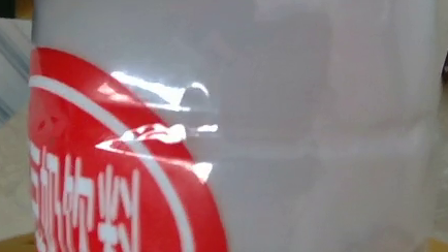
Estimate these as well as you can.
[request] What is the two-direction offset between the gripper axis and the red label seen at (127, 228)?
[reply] left by 1.2 cm, up by 3.3 cm
